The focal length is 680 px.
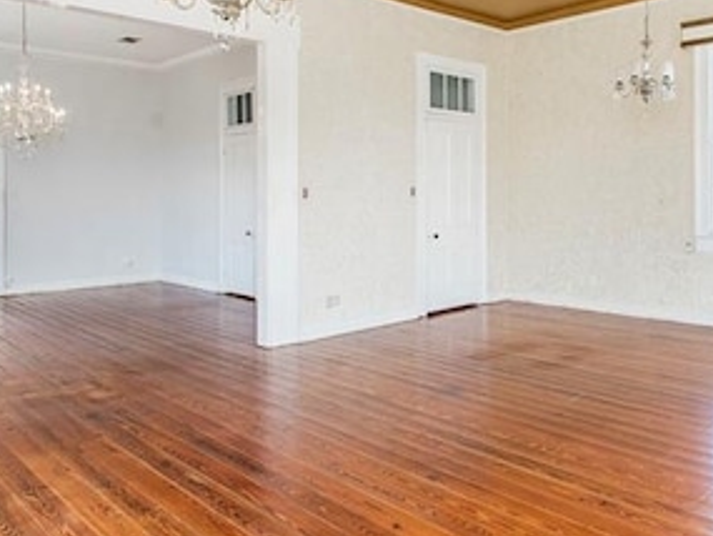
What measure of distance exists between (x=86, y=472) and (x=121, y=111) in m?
7.95

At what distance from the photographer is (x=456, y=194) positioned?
24.7 feet

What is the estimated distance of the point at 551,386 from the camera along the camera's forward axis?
4514 mm

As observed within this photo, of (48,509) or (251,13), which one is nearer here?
(48,509)

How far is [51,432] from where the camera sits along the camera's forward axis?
4319 millimetres

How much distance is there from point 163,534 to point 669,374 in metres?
3.31

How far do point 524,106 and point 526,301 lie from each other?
2290 mm

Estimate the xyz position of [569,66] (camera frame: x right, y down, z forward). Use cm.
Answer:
(237, -224, 707)

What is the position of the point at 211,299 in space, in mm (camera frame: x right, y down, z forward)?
(-1664, 328, 9155)

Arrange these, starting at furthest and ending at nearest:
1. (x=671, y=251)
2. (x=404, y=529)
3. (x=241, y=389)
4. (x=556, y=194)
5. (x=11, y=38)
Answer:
1. (x=11, y=38)
2. (x=556, y=194)
3. (x=671, y=251)
4. (x=241, y=389)
5. (x=404, y=529)

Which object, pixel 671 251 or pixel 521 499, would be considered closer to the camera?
pixel 521 499

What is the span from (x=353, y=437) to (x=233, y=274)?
5.86m

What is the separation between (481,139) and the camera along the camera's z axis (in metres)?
7.65

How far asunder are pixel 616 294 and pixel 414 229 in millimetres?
2231

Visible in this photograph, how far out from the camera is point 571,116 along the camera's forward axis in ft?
23.3

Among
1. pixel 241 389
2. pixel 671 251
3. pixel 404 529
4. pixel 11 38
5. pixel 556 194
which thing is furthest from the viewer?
pixel 11 38

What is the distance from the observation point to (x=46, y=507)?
10.9 feet

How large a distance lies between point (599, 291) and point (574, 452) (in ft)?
13.0

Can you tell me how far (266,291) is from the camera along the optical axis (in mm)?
6153

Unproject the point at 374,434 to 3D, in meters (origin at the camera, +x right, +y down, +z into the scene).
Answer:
(0.14, 0.88, 3.88)

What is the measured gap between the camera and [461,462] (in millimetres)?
3413

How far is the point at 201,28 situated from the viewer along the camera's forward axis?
18.0 ft

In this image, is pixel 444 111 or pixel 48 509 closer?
pixel 48 509
